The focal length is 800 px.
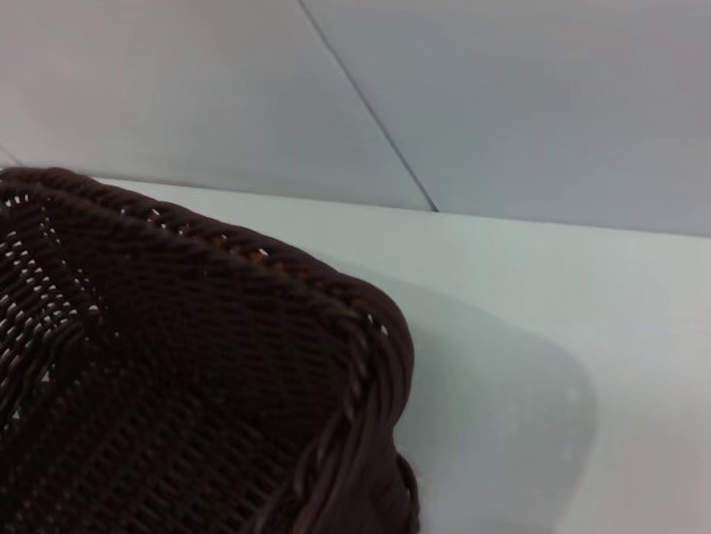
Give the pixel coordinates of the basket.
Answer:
(152,403)

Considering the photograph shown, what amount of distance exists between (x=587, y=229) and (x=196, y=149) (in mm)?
239

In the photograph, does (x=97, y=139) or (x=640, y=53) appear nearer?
(x=640, y=53)

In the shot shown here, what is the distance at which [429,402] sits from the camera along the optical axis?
0.415 m

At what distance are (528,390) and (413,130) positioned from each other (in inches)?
5.69

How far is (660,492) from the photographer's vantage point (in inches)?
13.62

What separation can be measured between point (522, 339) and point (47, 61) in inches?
12.49

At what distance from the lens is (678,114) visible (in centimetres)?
33.7

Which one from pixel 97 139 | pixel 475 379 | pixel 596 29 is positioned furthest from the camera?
pixel 97 139

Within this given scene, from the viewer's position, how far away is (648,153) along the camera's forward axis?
362 mm

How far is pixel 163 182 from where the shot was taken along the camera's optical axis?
57.5 centimetres

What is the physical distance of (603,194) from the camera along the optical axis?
1.313 ft

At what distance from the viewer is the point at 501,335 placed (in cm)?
42.4

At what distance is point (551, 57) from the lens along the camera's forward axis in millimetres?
339

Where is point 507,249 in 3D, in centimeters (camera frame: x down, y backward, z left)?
(-1.0, -45.2, -8.6)

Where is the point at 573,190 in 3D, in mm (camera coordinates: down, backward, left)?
(-40, -413, -113)

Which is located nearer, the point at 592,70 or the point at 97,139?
the point at 592,70

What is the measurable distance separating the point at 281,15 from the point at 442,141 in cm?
10.6
